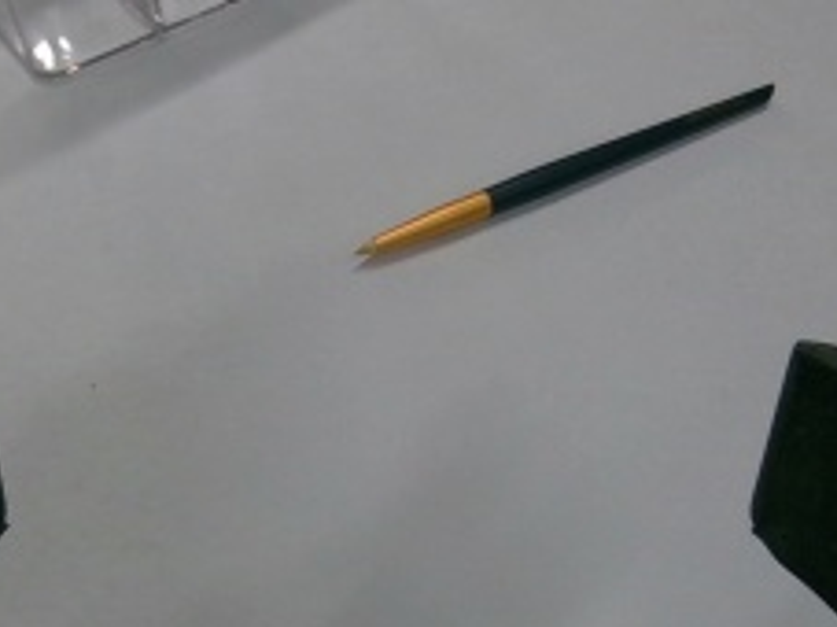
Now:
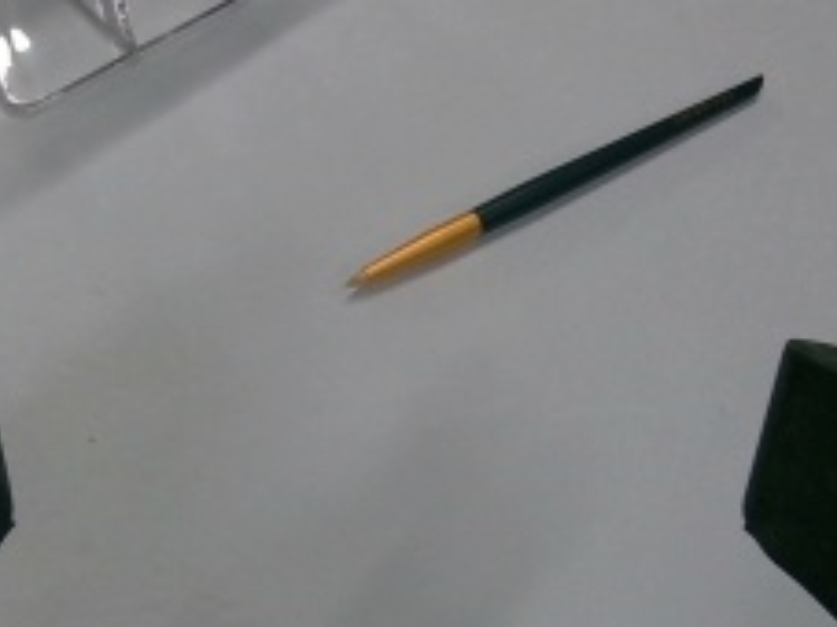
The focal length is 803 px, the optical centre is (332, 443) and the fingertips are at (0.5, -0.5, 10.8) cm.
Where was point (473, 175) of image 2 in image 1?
[483, 160]
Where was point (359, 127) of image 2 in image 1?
[376, 111]
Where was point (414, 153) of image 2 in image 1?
[429, 137]
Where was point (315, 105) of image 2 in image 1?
[334, 89]
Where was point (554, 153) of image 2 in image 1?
[565, 142]
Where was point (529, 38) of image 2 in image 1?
[545, 38]
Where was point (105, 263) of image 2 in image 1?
[119, 223]
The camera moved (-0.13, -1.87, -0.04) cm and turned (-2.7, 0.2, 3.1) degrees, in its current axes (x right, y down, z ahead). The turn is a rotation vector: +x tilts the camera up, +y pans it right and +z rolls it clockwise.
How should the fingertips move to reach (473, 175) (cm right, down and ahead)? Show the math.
Match in image 1: (483, 160)
Lens distortion: small
Without the rotation = (483, 160) rotated by (2.7, -0.2, -3.1) degrees = (466, 109)
Disparity in y = 109 - 175 = -66 px
Pixels from centre = 109 - 443 = -334 px
Depth = (focal length × move down - pixels from centre × move ahead) / disparity = (803 × (-1.87) - (-334) × (-0.04)) / (-66) = (-1501.61 - 13.36) / (-66) = -1514.97 / (-66) = 23.0 cm
Right of the camera = (x - centre x) × depth / focal length = (473 - 332) × 23.0 / 803 = 4.0 cm
Down from the camera = (y - centre y) × depth / focal length = (175 - 443) × 23.0 / 803 = -7.7 cm
Offset = (right, down, depth) - fingertips = (4.0, -7.7, 23.0) - (0.5, -0.5, 10.8) = (3.5, -7.2, 12.2) cm
Would closing now pinch that exact spot? no
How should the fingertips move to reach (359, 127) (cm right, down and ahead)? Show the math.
Match in image 1: (376, 111)
Lens distortion: small
Without the rotation = (376, 111) rotated by (2.7, -0.2, -3.1) degrees = (355, 64)
Disparity in y = 64 - 127 = -63 px
Pixels from centre = 64 - 443 = -379 px
Depth = (focal length × move down - pixels from centre × move ahead) / disparity = (803 × (-1.87) - (-379) × (-0.04)) / (-63) = (-1501.61 - 15.16) / (-63) = -1516.77 / (-63) = 24.1 cm
Right of the camera = (x - centre x) × depth / focal length = (359 - 332) × 24.1 / 803 = 0.8 cm
Down from the camera = (y - centre y) × depth / focal length = (127 - 443) × 24.1 / 803 = -9.5 cm
Offset = (right, down, depth) - fingertips = (0.8, -9.5, 24.1) - (0.5, -0.5, 10.8) = (0.3, -9.0, 13.3) cm
Would closing now pinch that exact spot? no
